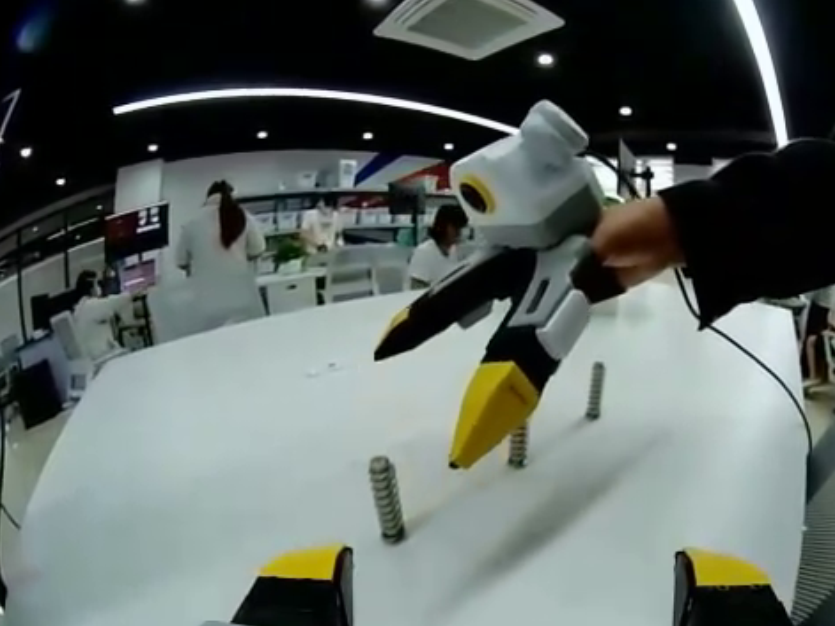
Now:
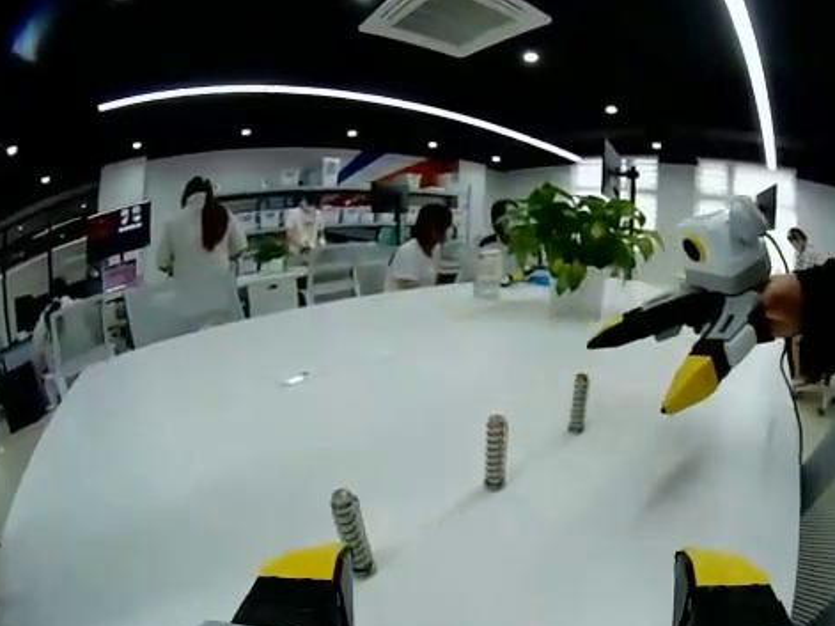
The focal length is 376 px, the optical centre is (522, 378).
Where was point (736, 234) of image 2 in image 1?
moved
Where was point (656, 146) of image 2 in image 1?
[671, 147]
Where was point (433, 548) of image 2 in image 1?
[460, 517]
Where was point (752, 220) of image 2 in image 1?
moved
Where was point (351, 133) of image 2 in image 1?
[367, 136]
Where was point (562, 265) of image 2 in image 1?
hidden
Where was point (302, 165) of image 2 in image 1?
[319, 167]
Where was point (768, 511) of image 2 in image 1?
[774, 491]
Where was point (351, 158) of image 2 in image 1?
[368, 160]
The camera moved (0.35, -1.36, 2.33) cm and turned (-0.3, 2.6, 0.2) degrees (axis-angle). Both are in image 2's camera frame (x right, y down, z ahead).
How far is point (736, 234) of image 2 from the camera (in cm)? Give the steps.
Match in image 1: it moved, so can't triangulate
Depth ≈ 25.9 cm
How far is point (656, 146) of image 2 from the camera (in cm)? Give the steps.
Match in image 1: (671, 147)
Lens distortion: too large to triangulate
Depth ≈ 457.5 cm
